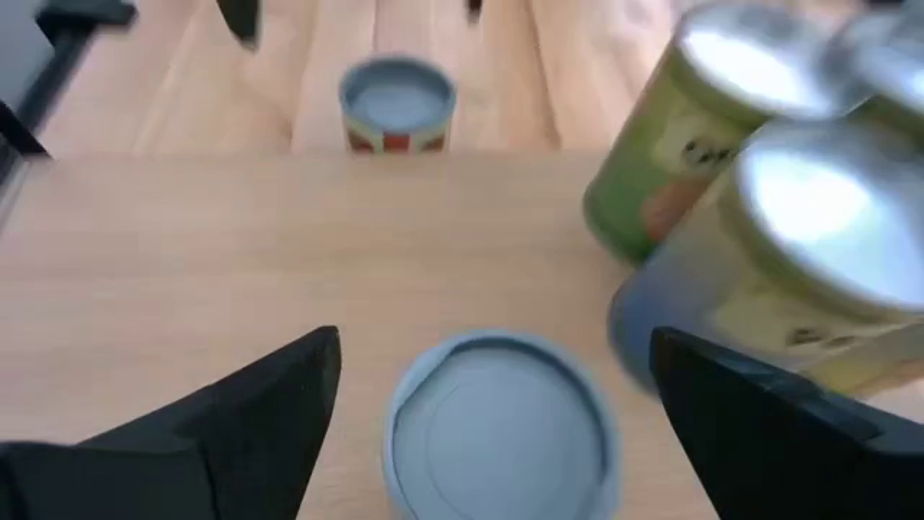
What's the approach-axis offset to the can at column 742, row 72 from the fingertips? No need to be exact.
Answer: The can at column 742, row 72: 8 centimetres.
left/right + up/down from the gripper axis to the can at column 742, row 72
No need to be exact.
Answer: Go 9 centimetres right and 6 centimetres up.
